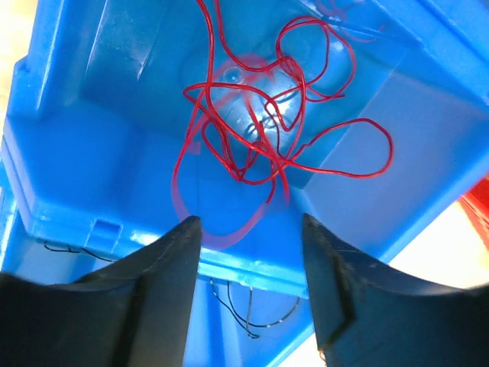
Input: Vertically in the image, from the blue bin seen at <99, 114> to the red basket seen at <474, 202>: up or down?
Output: Down
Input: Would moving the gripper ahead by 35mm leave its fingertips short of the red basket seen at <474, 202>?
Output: Yes
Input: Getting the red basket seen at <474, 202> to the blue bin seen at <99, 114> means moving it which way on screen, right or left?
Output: Left
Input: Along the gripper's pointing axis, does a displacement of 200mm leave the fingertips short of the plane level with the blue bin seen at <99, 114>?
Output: No
